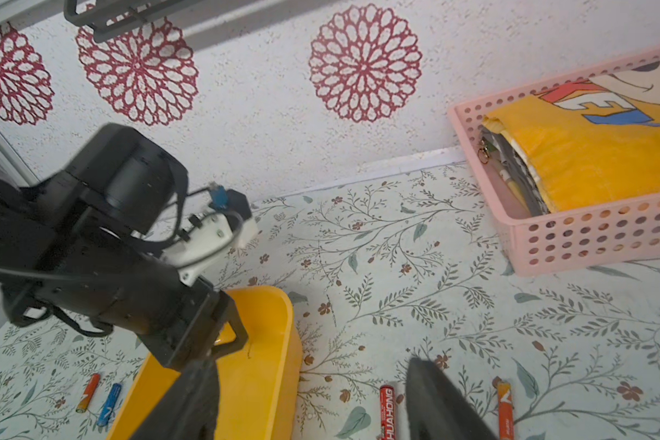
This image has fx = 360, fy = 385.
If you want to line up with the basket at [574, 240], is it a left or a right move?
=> right
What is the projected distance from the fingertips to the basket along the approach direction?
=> 22.4cm
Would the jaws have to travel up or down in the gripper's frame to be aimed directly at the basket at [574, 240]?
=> down
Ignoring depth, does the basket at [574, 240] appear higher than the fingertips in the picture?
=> yes
